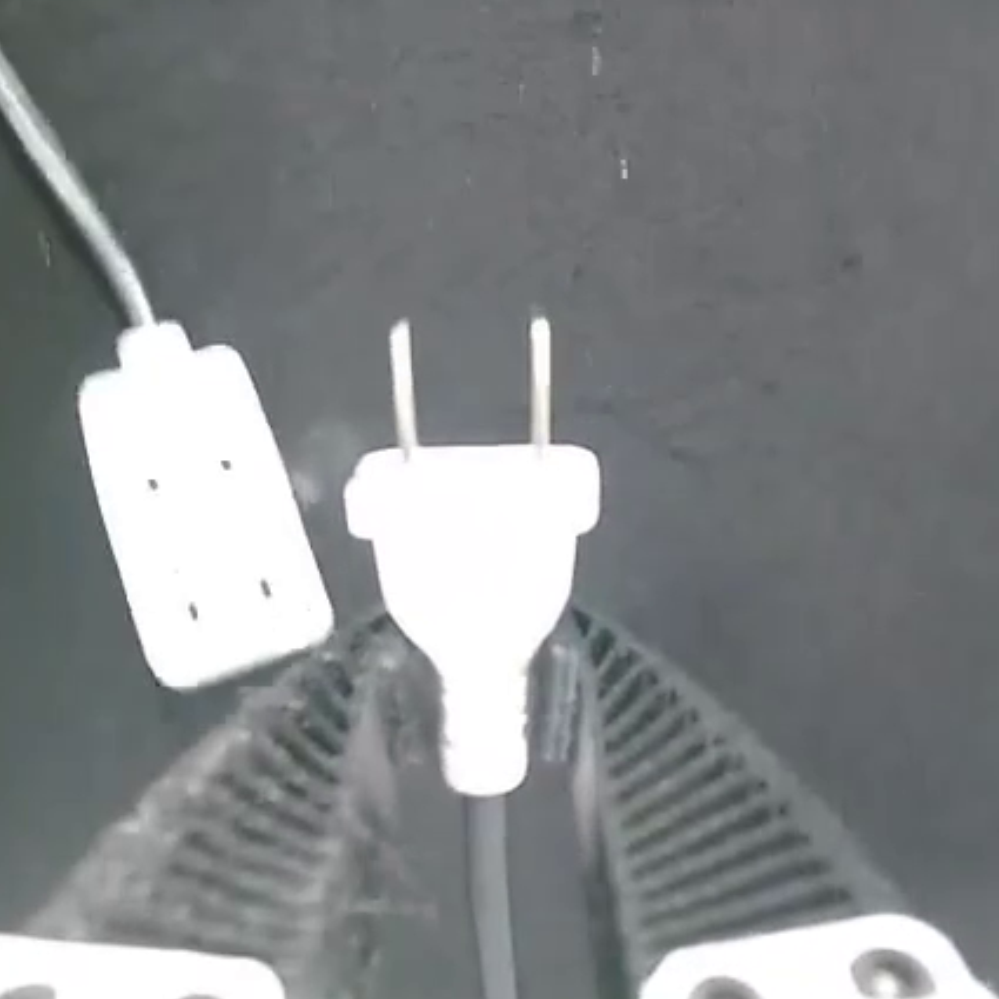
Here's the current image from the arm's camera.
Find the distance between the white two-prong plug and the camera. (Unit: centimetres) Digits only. 11.7
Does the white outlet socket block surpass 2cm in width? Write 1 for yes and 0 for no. 1
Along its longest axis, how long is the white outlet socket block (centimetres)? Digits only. 6.1
